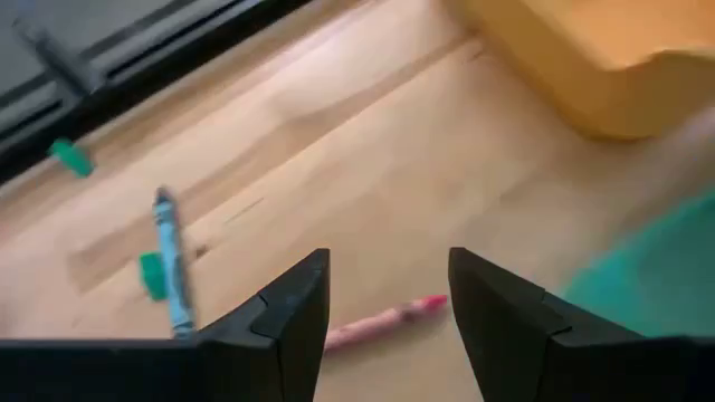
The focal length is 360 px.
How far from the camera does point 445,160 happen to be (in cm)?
19.9

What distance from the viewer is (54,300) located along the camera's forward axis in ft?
0.612

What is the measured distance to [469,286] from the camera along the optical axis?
0.090m

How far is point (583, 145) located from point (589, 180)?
0.068 feet

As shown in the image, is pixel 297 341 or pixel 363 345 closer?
pixel 297 341

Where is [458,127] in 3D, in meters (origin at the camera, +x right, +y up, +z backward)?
(0.056, 0.043, -0.205)

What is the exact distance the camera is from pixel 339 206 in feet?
0.637

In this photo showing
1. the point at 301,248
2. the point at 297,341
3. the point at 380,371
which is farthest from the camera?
the point at 301,248

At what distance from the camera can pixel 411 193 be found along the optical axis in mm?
193

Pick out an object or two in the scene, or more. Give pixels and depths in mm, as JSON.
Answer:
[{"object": "tabletop", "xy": [336, 168], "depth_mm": 202}, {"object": "pink crayon", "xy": [385, 318], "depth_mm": 168}]

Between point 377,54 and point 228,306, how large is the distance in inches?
6.74

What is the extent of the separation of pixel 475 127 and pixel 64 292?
239 mm

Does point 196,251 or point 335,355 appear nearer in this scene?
point 335,355

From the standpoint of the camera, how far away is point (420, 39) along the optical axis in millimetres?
229

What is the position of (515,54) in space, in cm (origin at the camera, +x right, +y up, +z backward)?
(8.8, 8.5, -20.4)

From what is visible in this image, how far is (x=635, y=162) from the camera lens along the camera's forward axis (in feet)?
0.622

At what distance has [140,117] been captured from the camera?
8.83 inches

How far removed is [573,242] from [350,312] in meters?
0.115
